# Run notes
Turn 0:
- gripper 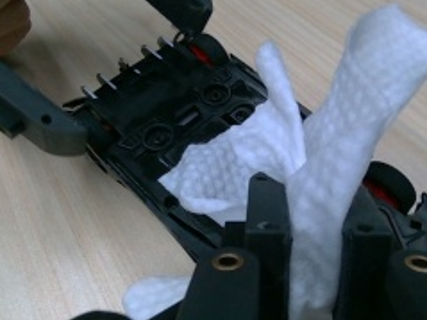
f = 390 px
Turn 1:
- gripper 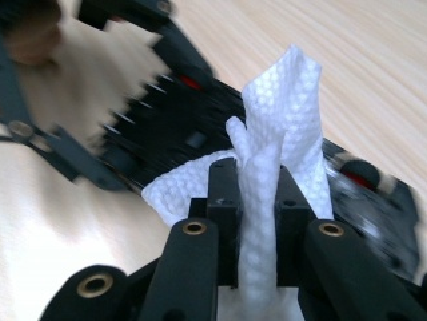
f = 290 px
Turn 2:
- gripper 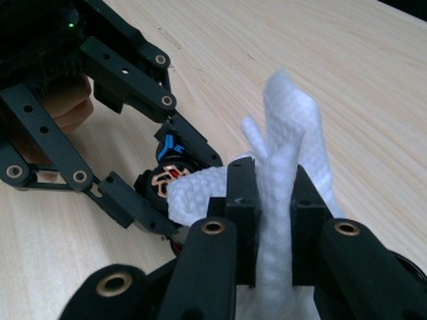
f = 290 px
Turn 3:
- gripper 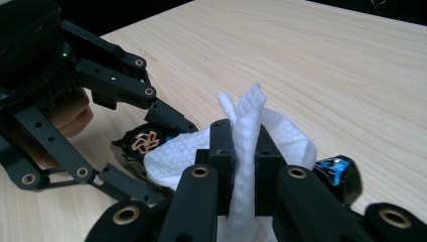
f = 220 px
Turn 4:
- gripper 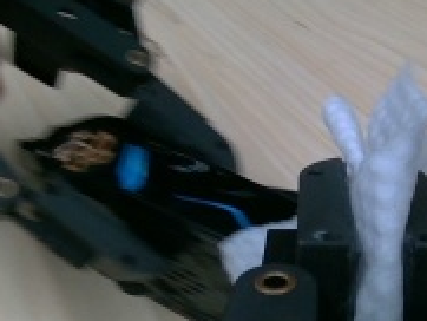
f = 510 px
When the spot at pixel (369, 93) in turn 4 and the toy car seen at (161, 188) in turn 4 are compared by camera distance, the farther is the spot at pixel (369, 93) in turn 4.
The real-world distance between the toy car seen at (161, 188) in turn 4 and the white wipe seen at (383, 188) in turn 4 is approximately 7.2 cm.
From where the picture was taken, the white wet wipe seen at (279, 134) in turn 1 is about 9.0 cm away.
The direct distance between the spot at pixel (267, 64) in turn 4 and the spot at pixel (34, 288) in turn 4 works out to 16.0 cm.
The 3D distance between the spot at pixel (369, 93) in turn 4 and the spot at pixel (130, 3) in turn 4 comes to 13.7 cm.
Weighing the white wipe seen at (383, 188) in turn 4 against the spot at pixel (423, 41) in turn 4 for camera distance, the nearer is the white wipe seen at (383, 188) in turn 4.
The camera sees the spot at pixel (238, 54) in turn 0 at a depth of 22.0 cm.
